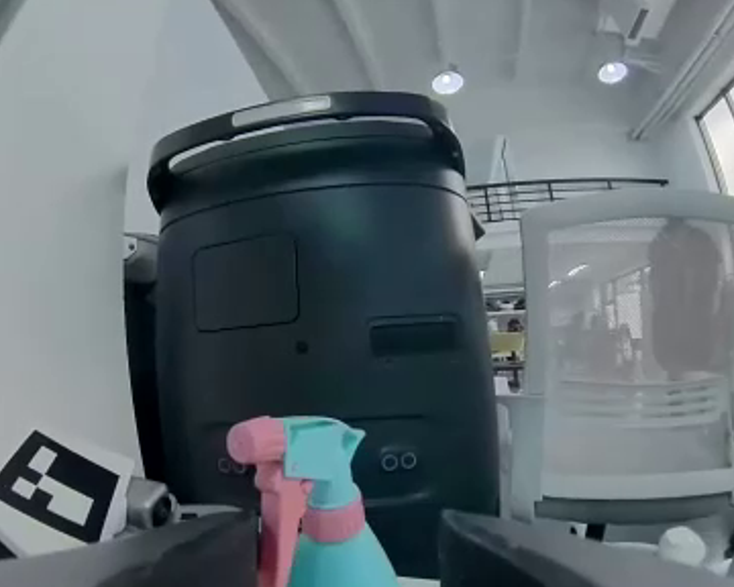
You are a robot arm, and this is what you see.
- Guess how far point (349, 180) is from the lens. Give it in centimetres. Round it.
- 42 centimetres
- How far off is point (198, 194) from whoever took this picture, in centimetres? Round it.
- 43 centimetres
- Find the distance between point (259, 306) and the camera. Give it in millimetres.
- 388 millimetres
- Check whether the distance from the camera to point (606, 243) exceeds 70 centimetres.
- No
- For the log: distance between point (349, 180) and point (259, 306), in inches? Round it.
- 8 inches
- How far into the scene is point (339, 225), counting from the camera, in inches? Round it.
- 16 inches
